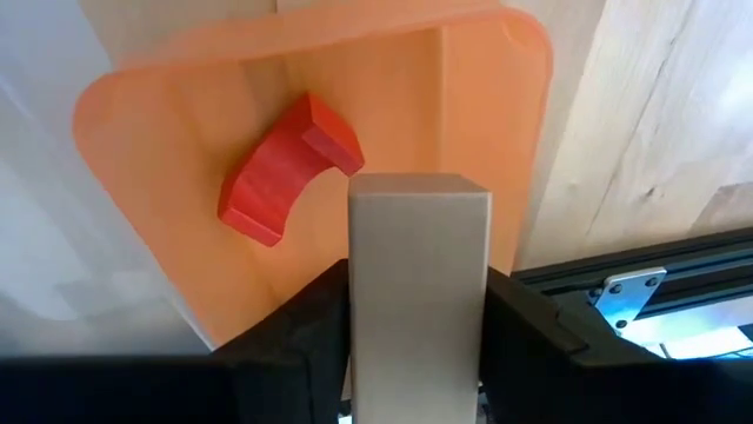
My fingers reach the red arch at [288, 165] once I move 2.0 inches left, 0.6 inches up and 2.7 inches forward.
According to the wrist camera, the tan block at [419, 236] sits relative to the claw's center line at 0.9 inches up.
